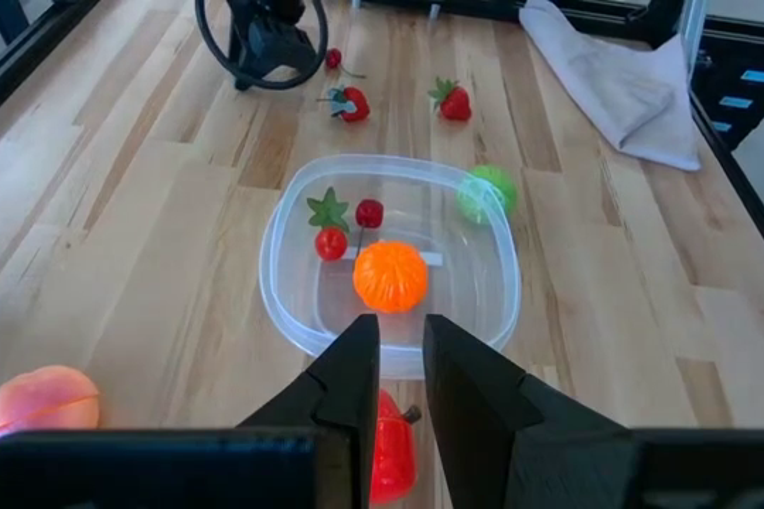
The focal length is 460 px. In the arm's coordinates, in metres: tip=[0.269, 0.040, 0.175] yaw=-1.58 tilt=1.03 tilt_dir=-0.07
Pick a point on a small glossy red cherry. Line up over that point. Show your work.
Small glossy red cherry: pixel (369, 214)
Spot straight below the gripper: (354, 501)
Gap right in the image ≈ 0.008 m
Gap up in the image ≈ 0.200 m
Image right, in the arm's axes = (cos(yaw), sin(yaw)) = (cos(-1.58), sin(-1.58)) = (-0.009, -1.000)
Image up, in the arm's axes = (-sin(yaw), cos(yaw)) = (1.000, -0.009)
Move = gap right × image right + gap up × image up = 0.008 × (-0.009, -1.000) + 0.200 × (1.000, -0.009) = (0.200, -0.010) m
Target = tip + move = (0.269, 0.040) + (0.200, -0.010) = (0.469, 0.030) m
Distance to move = √(0.200² + (-0.010)²) = 0.200 m
Already lined up (within 0.02 m)? 0.200 ≥ 0.02, so no
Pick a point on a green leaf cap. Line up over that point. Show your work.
Green leaf cap: pixel (327, 209)
Spot straight below the gripper: (354, 501)
Gap right in the image ≈ -0.026 m
Gap up in the image ≈ 0.212 m
Image right, in the arm's axes = (cos(yaw), sin(yaw)) = (cos(-1.58), sin(-1.58)) = (-0.009, -1.000)
Image up, in the arm's axes = (-sin(yaw), cos(yaw)) = (1.000, -0.009)
Move = gap right × image right + gap up × image up = -0.026 × (-0.009, -1.000) + 0.212 × (1.000, -0.009) = (0.212, 0.024) m
Target = tip + move = (0.269, 0.040) + (0.212, 0.024) = (0.481, 0.064) m
Distance to move = √(0.212² + 0.024²) = 0.213 m
Already lined up (within 0.02 m)? 0.213 ≥ 0.02, so no
